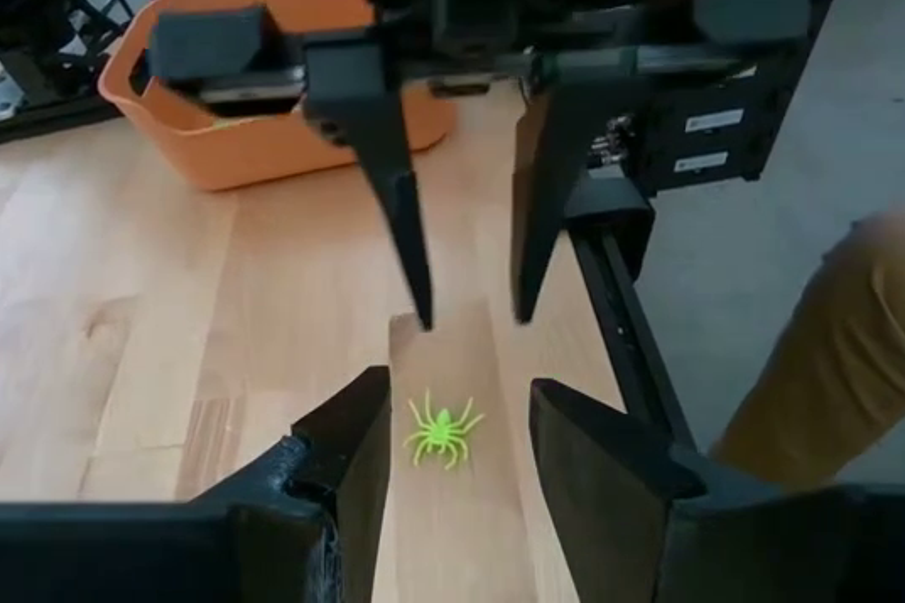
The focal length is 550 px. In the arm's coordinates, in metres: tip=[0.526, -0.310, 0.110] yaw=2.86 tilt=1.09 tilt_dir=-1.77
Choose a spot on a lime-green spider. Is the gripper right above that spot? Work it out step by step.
Lime-green spider: at (441, 433)
Going straight down, the gripper lands at: (484, 564)
Error right in the picture ≈ -0.012 m
Error up in the picture ≈ 0.048 m
Picture right, in the arm's axes = (cos(yaw), sin(yaw)) = (cos(2.86), sin(2.86)) = (-0.961, 0.278)
Picture up, in the arm's axes = (-sin(yaw), cos(yaw)) = (-0.278, -0.961)
Move = error right * picture right + error up * picture up = -0.012 * (-0.961, 0.278) + 0.048 * (-0.278, -0.961) = (-0.002, -0.049) m
New position = tip + move = (0.526, -0.310) + (-0.002, -0.049) = (0.524, -0.359) m
Length of the move = sqrt((-0.002)^2 + (-0.049)^2) = 0.049 m
Lined up (within 0.02 m)? 0.049 >= 0.02, so no
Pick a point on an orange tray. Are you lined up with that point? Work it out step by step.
Orange tray: at (227, 154)
Going straight down, the gripper lands at: (484, 564)
Error right in the picture ≈ -0.129 m
Error up in the picture ≈ 0.223 m
Picture right, in the arm's axes = (cos(yaw), sin(yaw)) = (cos(2.86), sin(2.86)) = (-0.961, 0.278)
Picture up, in the arm's axes = (-sin(yaw), cos(yaw)) = (-0.278, -0.961)
Move = error right * picture right + error up * picture up = -0.129 * (-0.961, 0.278) + 0.223 * (-0.278, -0.961) = (0.062, -0.250) m
New position = tip + move = (0.526, -0.310) + (0.062, -0.250) = (0.588, -0.560) m
Length of the move = sqrt(0.062^2 + (-0.250)^2) = 0.258 m
Lined up (within 0.02 m)? 0.258 >= 0.02, so no
